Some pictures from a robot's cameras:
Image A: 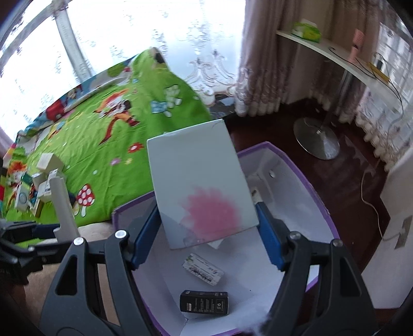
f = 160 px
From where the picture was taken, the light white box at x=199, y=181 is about 110 millimetres away.
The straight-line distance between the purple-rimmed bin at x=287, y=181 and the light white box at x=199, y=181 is 220 millimetres.
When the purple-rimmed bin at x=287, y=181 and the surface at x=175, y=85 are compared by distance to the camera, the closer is the purple-rimmed bin at x=287, y=181.
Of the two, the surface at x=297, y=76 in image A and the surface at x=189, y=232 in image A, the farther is the surface at x=297, y=76 in image A.
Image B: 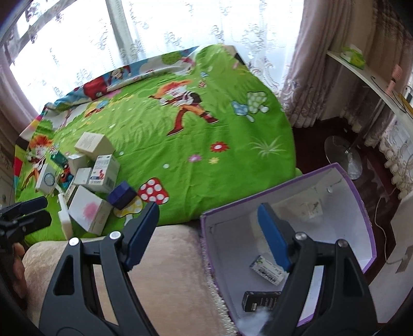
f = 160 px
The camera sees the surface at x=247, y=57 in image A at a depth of 706 millimetres.
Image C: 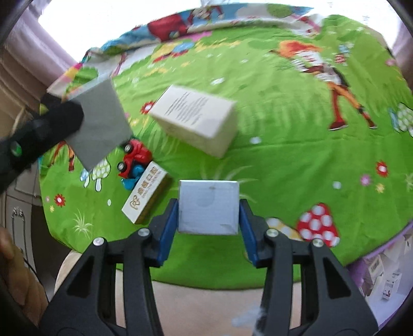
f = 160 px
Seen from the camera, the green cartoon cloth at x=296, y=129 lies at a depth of 182 millimetres.
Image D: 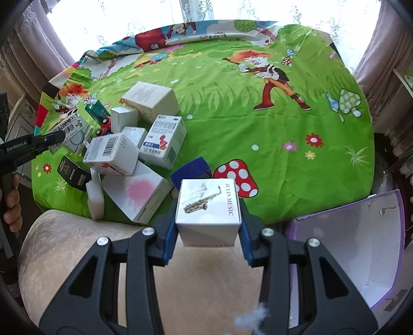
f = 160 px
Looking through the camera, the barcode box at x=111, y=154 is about 155 millimetres away.
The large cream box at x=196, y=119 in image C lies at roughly 157 millimetres from the camera.
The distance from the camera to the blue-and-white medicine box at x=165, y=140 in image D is 201 millimetres.
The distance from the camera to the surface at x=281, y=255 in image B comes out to 66 millimetres.
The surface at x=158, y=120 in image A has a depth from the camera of 317 millimetres.
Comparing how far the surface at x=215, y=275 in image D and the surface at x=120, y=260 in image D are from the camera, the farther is the surface at x=215, y=275 in image D.
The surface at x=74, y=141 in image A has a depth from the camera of 342 millimetres.
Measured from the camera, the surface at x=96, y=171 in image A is 275 millimetres away.
